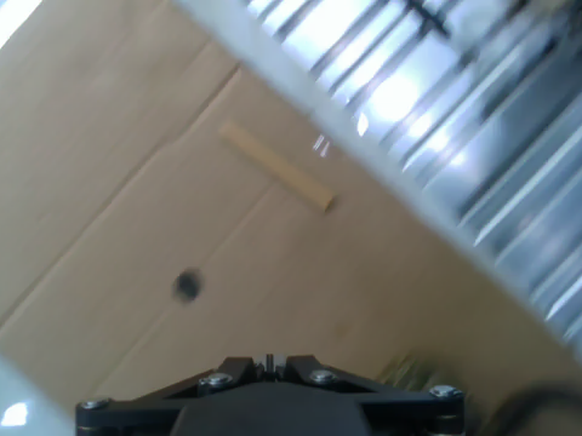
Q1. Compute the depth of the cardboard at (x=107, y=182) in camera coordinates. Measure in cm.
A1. approximately 42.1 centimeters

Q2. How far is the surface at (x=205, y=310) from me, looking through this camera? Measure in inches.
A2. approximately 16.6 inches

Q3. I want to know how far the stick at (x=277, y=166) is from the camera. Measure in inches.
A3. approximately 16.7 inches

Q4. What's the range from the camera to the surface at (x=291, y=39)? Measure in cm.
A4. approximately 43.7 centimeters

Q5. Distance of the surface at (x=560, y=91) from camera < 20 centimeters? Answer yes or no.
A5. no

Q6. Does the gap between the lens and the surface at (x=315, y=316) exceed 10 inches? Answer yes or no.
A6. yes

